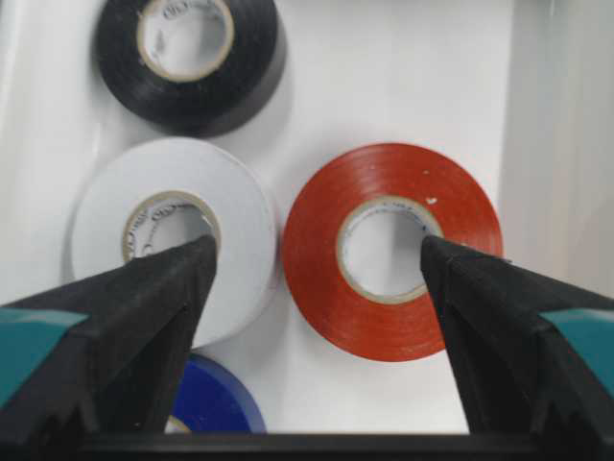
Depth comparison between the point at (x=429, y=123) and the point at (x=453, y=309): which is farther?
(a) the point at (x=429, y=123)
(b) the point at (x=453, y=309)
a
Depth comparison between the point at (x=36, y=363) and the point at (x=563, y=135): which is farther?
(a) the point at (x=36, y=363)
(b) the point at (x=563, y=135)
b
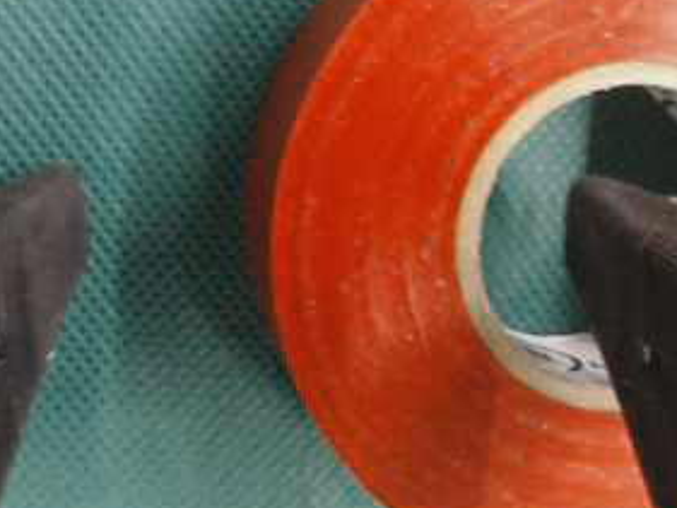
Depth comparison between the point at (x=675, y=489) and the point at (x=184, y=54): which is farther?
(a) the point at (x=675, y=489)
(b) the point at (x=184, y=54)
b
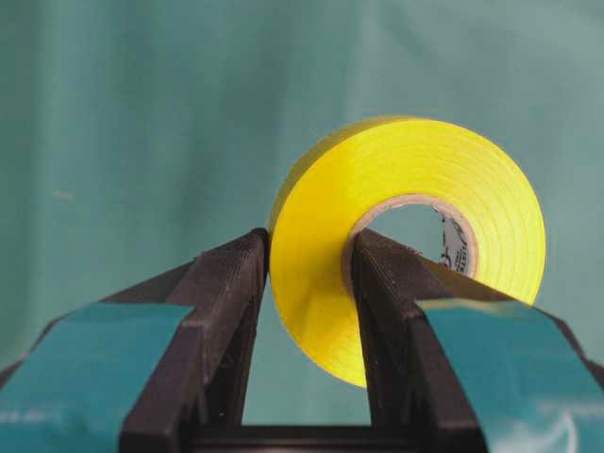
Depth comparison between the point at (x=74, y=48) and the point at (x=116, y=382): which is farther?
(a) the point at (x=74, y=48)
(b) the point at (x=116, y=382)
a
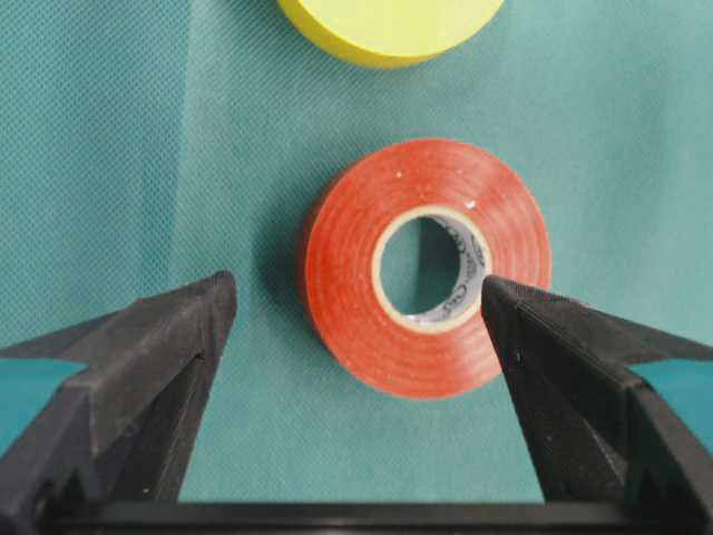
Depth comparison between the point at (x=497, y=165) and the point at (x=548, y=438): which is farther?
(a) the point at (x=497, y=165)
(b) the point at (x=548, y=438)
a
